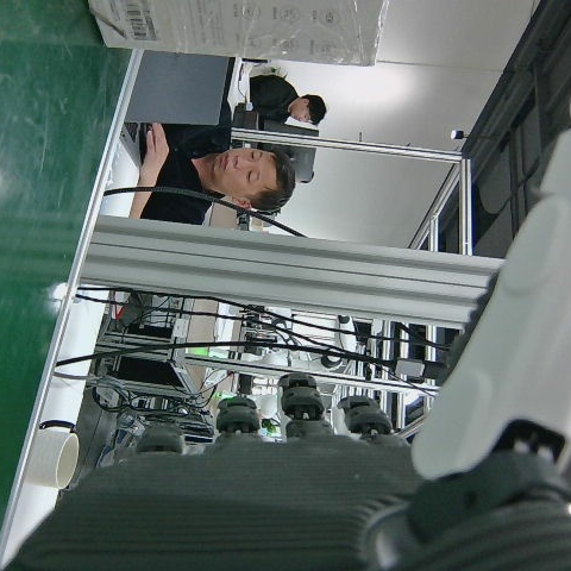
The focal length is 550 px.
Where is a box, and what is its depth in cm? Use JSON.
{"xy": [297, 30], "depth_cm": 27.8}
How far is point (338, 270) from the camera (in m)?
0.541
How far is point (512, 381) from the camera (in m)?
0.071
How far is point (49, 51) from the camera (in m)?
0.254
